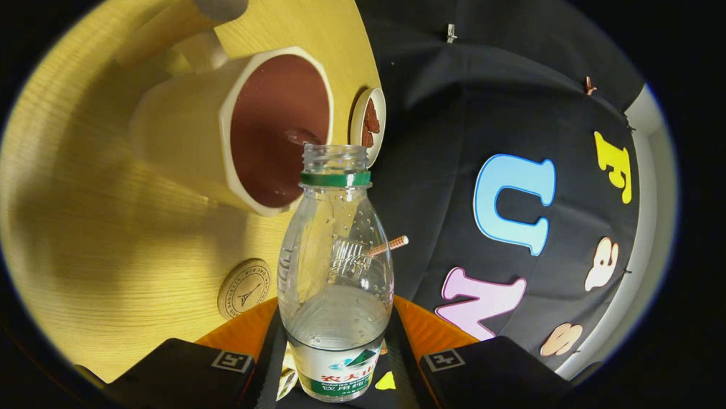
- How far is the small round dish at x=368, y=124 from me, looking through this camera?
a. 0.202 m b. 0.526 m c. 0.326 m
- b
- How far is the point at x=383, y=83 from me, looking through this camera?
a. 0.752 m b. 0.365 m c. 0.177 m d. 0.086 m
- a
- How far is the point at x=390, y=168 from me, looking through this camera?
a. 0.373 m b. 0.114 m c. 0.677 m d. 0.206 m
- c
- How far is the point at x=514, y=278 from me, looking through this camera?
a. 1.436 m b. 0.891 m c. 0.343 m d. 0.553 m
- d
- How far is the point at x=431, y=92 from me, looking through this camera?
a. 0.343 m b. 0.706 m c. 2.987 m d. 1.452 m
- b
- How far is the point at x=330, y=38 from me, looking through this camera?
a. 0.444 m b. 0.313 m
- b
